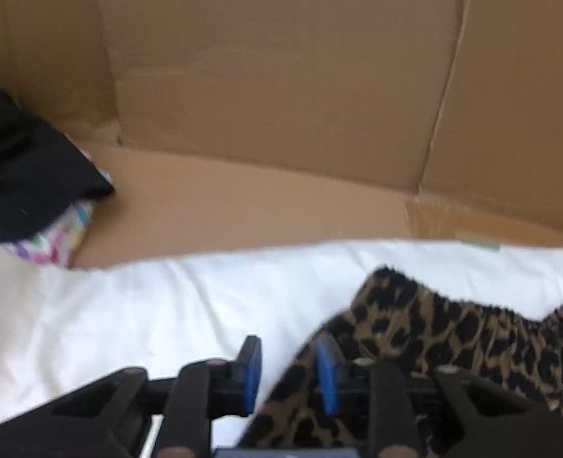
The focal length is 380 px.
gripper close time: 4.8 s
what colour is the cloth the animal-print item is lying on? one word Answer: White
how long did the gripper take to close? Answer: 4.8 s
I want to know how far the white sheet at 112,315 is from the camera. Answer: 20.5 cm
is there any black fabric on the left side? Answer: yes, at the left edge
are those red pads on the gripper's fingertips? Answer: no, they're blue
